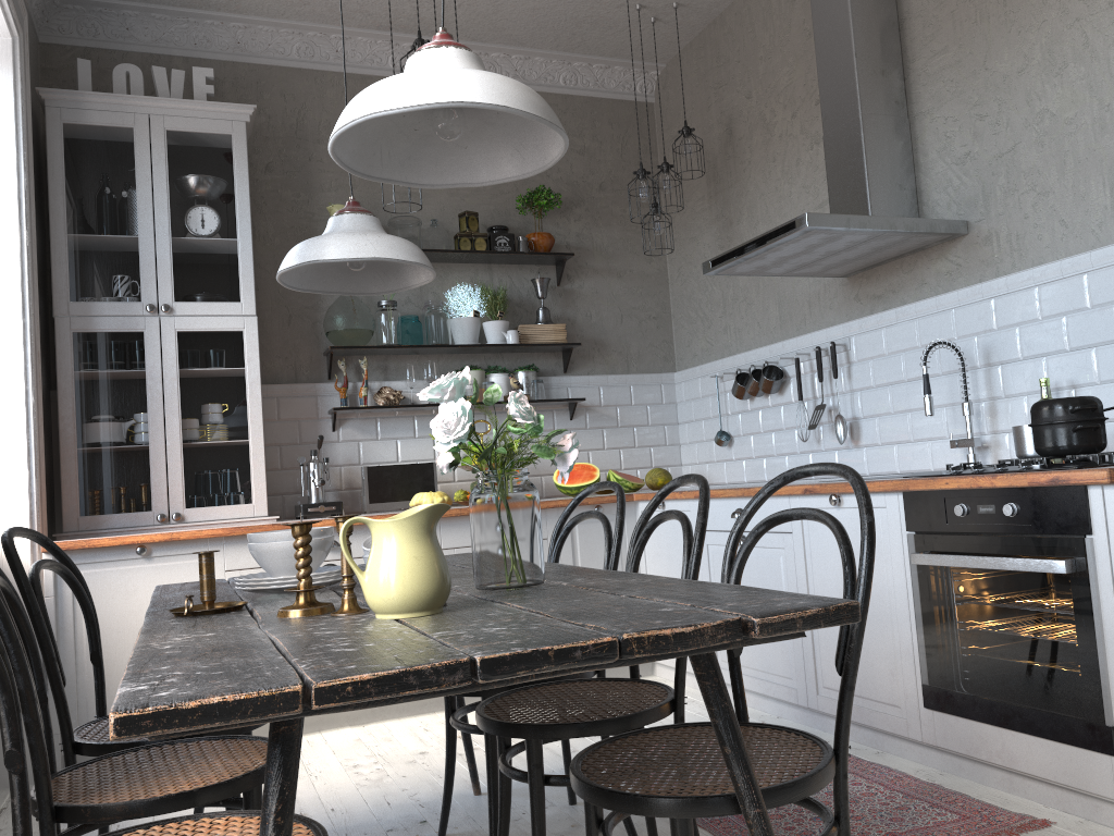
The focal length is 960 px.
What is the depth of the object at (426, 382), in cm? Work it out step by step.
Edges: (428, 360), (423, 402)
Physical size ≈ 21.8 cm
Size in pixels = √((428 - 423)² + (402 - 360)²) = 42 px
Depth = focal length · physical size / size in pixels = 960 · 21.8 / 42 = 498.3 cm
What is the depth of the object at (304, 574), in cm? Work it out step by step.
Edges: (298, 521), (306, 616)
Physical size ≈ 16.2 cm
Size in pixels = √((306 - 298)² + (616 - 521)²) = 95 px
Depth = focal length · physical size / size in pixels = 960 · 16.2 / 95 = 163.7 cm
